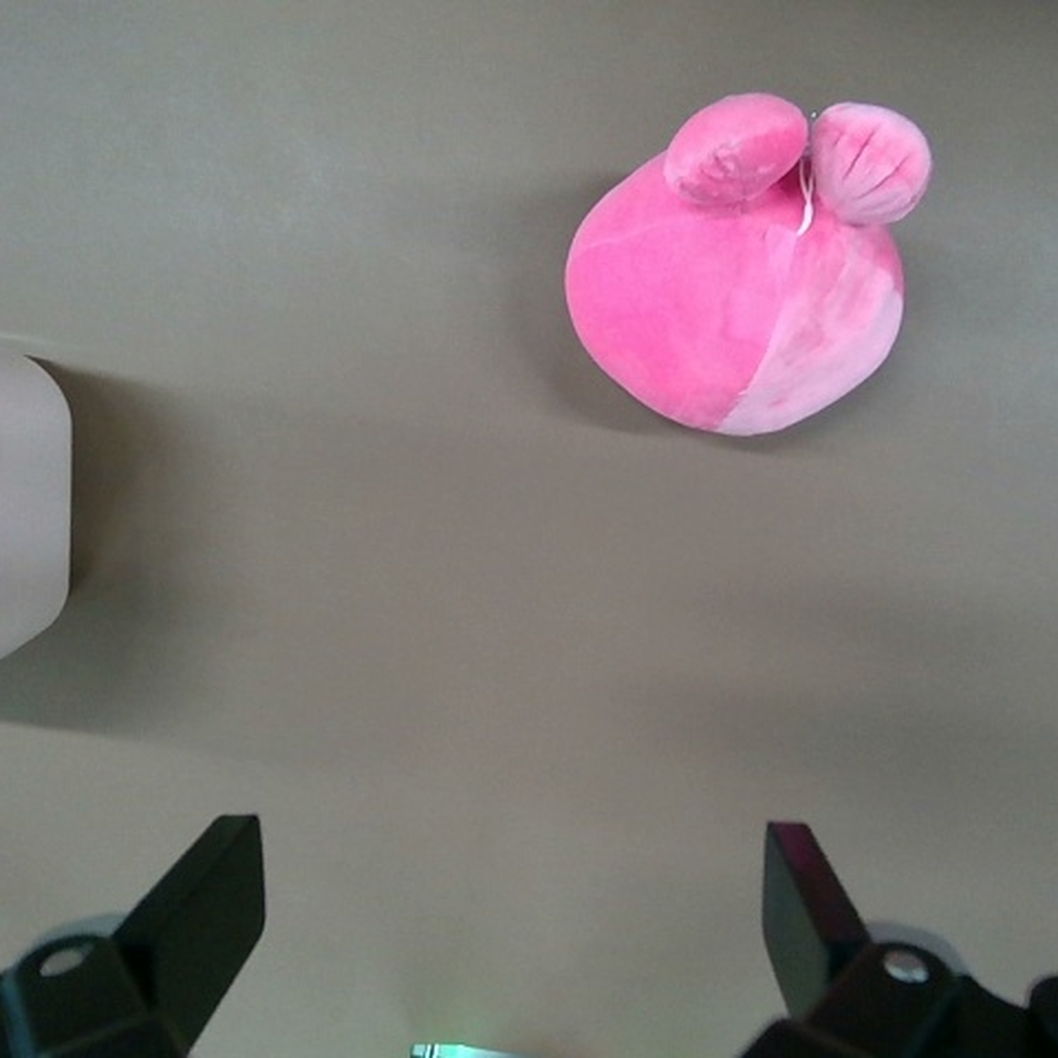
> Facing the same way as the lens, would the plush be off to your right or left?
Right
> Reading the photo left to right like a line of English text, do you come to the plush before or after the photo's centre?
After
